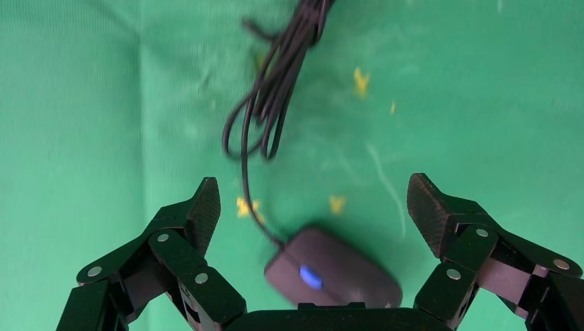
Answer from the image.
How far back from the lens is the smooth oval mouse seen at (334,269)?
around 192 mm
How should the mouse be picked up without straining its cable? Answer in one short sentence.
Grip it by the sides of its body and don't pull on the cable.
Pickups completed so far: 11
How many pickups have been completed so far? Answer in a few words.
11 pickups
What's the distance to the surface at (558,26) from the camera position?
around 175 mm
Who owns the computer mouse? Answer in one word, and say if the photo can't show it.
Unknown
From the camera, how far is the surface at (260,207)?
around 183 mm
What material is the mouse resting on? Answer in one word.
Cloth
